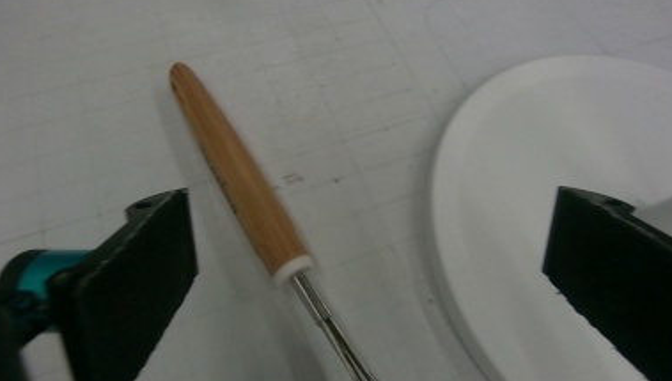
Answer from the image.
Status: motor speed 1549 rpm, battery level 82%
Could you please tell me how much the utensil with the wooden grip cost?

I'm afraid the photo can't tell me what it cost.

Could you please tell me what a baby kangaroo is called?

A joey.

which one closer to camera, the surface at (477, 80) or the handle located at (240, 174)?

the handle located at (240, 174)

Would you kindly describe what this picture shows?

A utensil with a wooden handle and a metal shaft lies on a pale surface marked with faint lines, beside a round white plate, with dark gripper fingers at the left and right edges.

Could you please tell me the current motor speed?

The motor speed is 1549 rpm.

